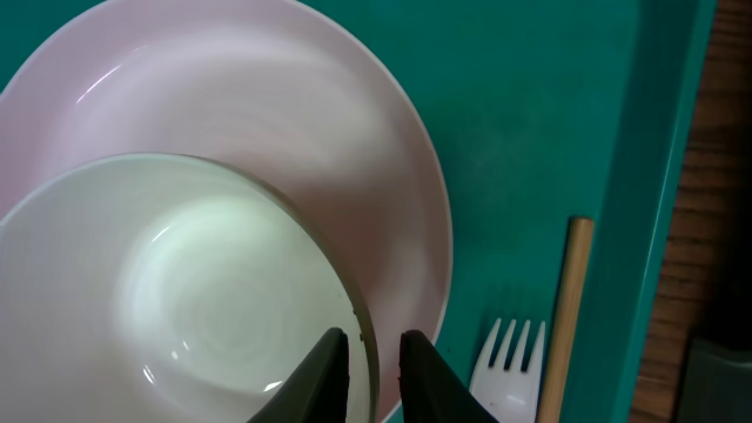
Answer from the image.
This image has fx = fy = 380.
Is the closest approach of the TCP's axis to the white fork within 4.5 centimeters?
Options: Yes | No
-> No
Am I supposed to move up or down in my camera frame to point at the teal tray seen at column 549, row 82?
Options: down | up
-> up
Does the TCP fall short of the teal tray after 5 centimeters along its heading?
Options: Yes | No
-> Yes
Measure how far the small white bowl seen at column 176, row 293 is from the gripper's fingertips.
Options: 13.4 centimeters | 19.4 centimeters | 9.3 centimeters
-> 9.3 centimeters
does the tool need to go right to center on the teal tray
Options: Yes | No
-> Yes
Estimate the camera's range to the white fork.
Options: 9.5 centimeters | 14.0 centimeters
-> 14.0 centimeters
